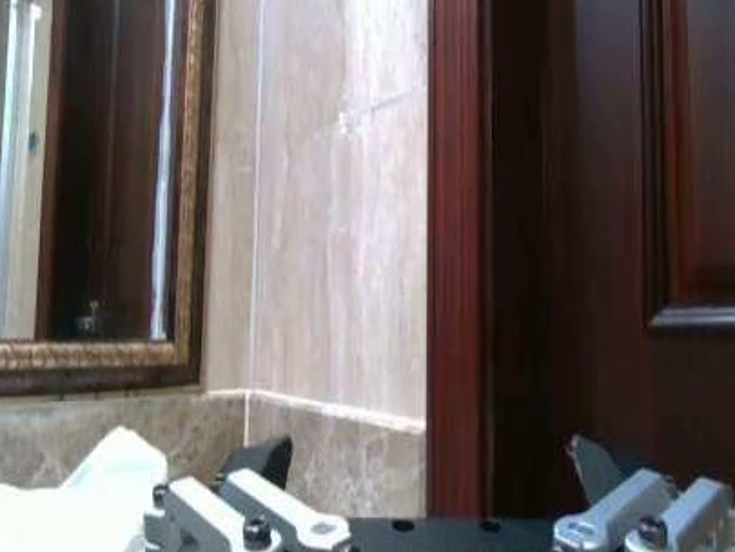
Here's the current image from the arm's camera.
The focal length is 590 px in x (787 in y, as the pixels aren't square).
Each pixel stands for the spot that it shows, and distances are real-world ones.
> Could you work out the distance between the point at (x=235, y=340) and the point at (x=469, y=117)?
about 0.462m
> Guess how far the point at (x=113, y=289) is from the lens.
about 1.570m
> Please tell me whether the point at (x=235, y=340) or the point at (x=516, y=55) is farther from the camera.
the point at (x=235, y=340)
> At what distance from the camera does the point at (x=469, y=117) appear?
about 0.579m
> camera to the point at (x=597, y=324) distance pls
about 0.578m
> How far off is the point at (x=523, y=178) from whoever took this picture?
about 0.611m
